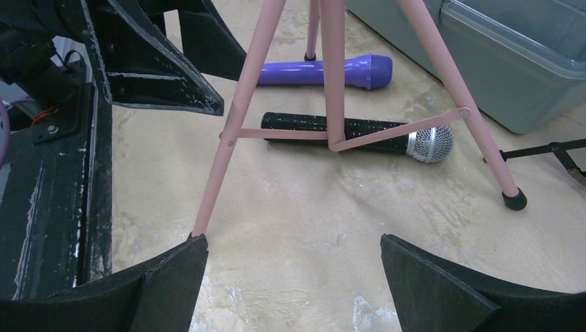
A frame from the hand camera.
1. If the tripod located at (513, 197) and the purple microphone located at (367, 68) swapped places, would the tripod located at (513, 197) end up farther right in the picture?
no
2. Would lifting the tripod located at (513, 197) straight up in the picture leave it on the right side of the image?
yes
